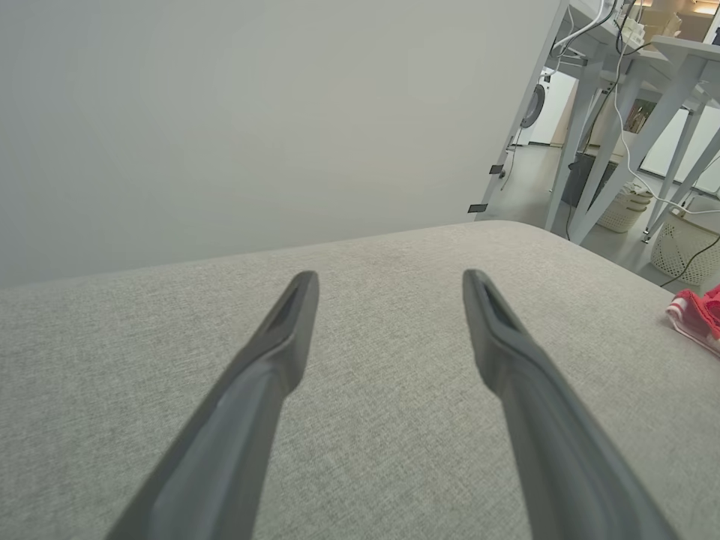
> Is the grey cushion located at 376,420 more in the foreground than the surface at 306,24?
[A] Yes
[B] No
A
